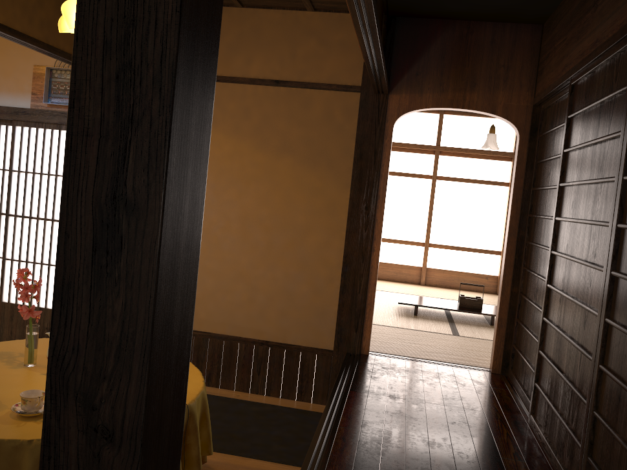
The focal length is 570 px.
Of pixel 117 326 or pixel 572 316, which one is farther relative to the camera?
pixel 572 316

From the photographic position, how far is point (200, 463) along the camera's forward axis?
252cm

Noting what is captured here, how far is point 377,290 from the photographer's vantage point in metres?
7.63

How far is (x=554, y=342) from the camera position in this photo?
3061mm

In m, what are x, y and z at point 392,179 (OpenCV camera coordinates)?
(1.74, -1.22, 12.64)

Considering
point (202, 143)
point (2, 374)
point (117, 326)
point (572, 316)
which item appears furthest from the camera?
point (572, 316)

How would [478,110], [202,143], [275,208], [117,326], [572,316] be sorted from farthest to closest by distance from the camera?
[275,208]
[478,110]
[572,316]
[202,143]
[117,326]

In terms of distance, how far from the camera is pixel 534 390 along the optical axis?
3.32 meters

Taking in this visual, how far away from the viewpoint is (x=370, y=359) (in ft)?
14.2

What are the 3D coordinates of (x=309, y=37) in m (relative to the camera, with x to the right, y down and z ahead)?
(-0.03, -1.53, 4.38)

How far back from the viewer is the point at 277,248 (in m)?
4.51

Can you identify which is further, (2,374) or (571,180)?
(571,180)

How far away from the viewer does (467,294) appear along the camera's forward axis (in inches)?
319

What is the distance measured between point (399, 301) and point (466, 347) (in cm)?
133

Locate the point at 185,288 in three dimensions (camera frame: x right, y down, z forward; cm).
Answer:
(-14, 6, 61)

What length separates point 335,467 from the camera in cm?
258

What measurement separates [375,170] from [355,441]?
2131 millimetres

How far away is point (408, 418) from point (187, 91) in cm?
302

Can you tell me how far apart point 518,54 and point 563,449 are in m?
2.74

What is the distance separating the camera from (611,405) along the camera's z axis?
2.22 metres

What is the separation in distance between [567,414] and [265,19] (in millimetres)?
3431

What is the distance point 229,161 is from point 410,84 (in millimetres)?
1515
